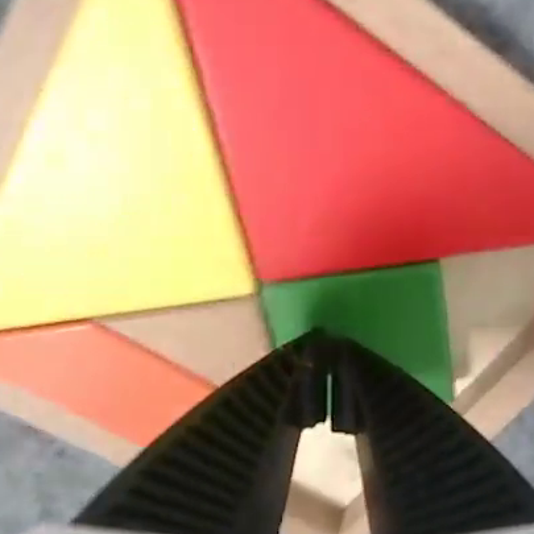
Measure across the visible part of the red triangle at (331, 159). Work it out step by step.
Physical span ~ 4.8 cm
Opposite edges: (253, 263), (405, 64)
Apparent span = sqrt((405 - 253)**2 + (263 - 64)**2) = 250 px
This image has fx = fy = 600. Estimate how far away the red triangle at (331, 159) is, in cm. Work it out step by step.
Distance = focal length * physical span / apparent span = 600 * 4.8 / 250 = 11.5 cm
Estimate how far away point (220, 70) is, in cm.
10.3
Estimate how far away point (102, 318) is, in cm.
12.6
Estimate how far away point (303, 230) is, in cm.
11.6
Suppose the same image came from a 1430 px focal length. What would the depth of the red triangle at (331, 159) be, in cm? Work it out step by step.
Distance = focal length * physical span / apparent span = 1430 * 4.8 / 250 = 27.5 cm
